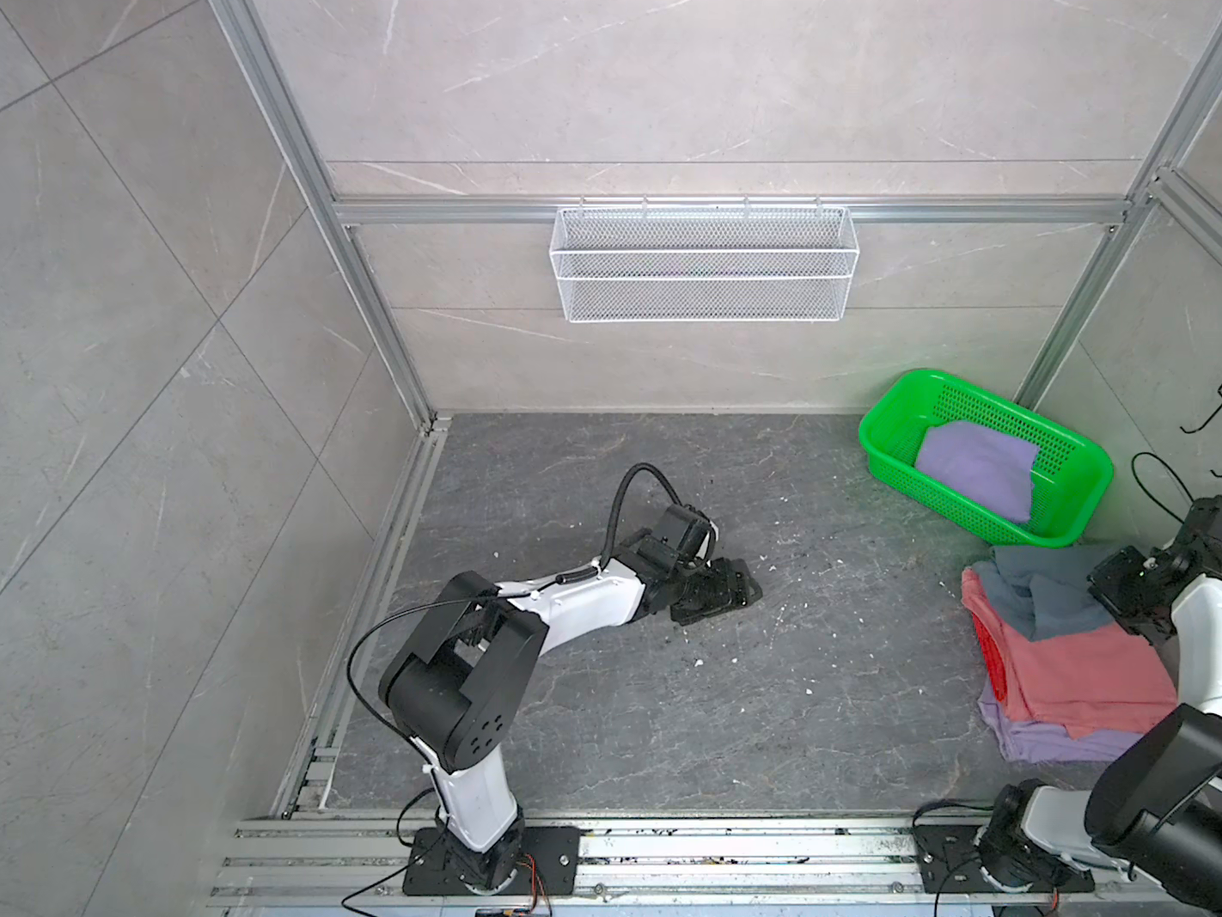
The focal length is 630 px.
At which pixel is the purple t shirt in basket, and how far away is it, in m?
(990, 472), 1.107 m
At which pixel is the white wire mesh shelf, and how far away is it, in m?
(602, 258), 0.920 m
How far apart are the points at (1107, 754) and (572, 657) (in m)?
0.731
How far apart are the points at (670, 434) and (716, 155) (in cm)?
49.8
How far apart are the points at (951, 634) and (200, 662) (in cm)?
98.1
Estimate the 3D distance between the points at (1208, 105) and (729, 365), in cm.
75.8
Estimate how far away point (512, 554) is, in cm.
102.9
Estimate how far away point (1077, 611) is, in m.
0.769
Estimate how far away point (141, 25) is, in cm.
63.0
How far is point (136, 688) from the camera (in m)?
0.636
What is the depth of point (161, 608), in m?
0.662
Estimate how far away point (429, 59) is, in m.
0.793
